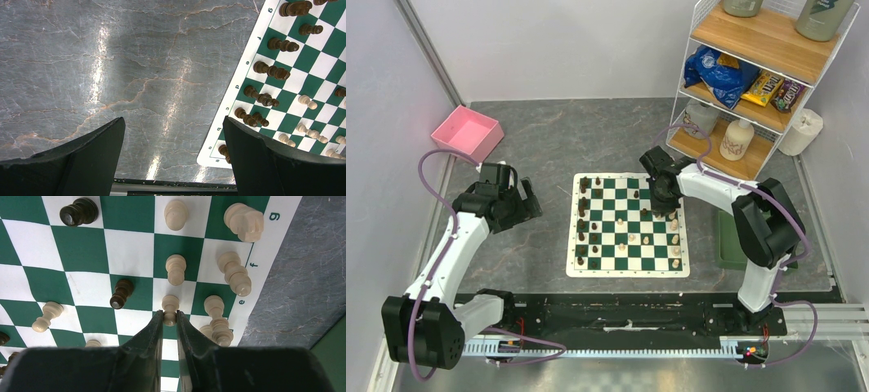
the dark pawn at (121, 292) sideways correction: Left 3.7cm
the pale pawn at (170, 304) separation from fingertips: 0.9cm
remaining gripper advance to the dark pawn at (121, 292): 0.7cm
